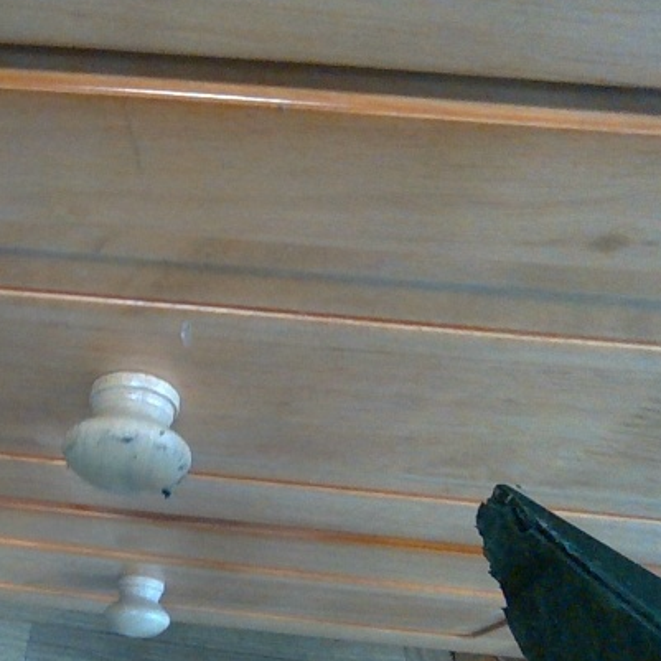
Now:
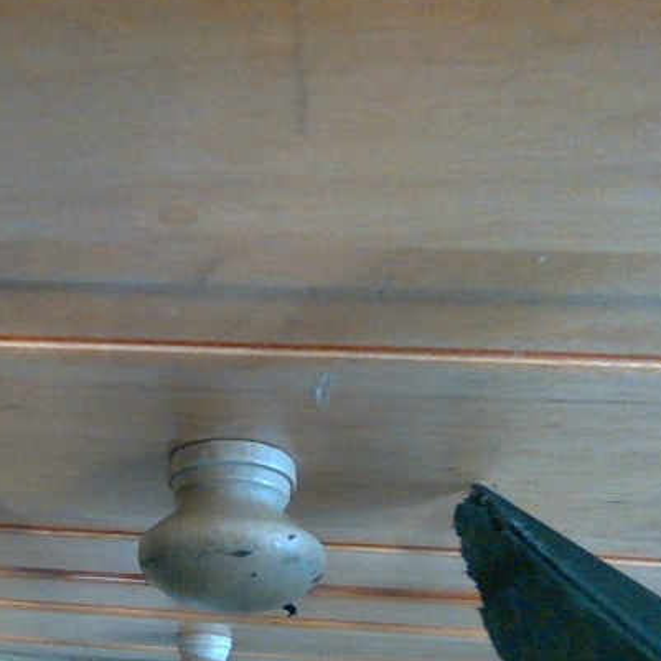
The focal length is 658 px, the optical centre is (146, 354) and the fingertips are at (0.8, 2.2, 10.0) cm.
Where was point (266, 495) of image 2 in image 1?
[153, 410]
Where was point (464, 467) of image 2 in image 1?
[297, 404]
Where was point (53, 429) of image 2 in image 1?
[10, 358]
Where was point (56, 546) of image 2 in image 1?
[15, 472]
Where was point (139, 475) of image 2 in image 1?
[71, 401]
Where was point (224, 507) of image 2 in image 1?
[121, 413]
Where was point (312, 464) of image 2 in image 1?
[191, 395]
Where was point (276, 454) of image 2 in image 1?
[163, 384]
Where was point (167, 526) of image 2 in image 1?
[81, 424]
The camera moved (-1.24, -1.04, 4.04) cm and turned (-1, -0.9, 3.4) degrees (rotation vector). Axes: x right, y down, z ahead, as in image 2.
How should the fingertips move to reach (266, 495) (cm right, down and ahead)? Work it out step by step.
Same point in image 1: (153, 410)
Lens distortion: small
Corrected for the turn = (153, 410) rotated by (1, 0.9, -3.4) degrees = (166, 398)
Parallax in x = 166 - 266 = -100 px
Pixels from centre = 166 - 146 = 20 px
Depth = (focal length · move right - pixels from centre · move ahead) / parallax = (658 · (-1.24) - 20 · 4.04) / (-100) = (-815.92 - 80.8) / (-100) = -896.72 / (-100) = 9.0 cm
Right of the camera = (x - centre x) · depth / focal length = (266 - 146) · 9.0 / 658 = 1.6 cm
Down from the camera = (y - centre y) · depth / focal length = (495 - 354) · 9.0 / 658 = 1.9 cm
Offset = (right, down, depth) - fingertips = (1.6, 1.9, 9.0) - (0.8, 2.2, 10.0) = (0.8, -0.3, -1.0) cm
Is that point where the fingertips would close? yes
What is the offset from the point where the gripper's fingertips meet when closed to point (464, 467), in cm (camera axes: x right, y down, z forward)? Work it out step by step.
Same point in image 1: (297, 404)
Lens distortion: small
Corrected for the turn = (297, 404) rotated by (1, 0.9, -3.4) degrees = (310, 383)
Parallax in x = 310 - 464 = -154 px
Pixels from centre = 310 - 146 = 164 px
Depth = (focal length · move right - pixels from centre · move ahead) / parallax = (658 · (-1.24) - 164 · 4.04) / (-154) = (-815.92 - 662.56) / (-154) = -1478.48 / (-154) = 9.6 cm
Right of the camera = (x - centre x) · depth / focal length = (464 - 146) · 9.6 / 658 = 4.6 cm
Down from the camera = (y - centre y) · depth / focal length = (467 - 354) · 9.6 / 658 = 1.6 cm
Offset = (right, down, depth) - fingertips = (4.6, 1.6, 9.6) - (0.8, 2.2, 10.0) = (3.8, -0.6, -0.4) cm
Is that point where the fingertips would close? maybe
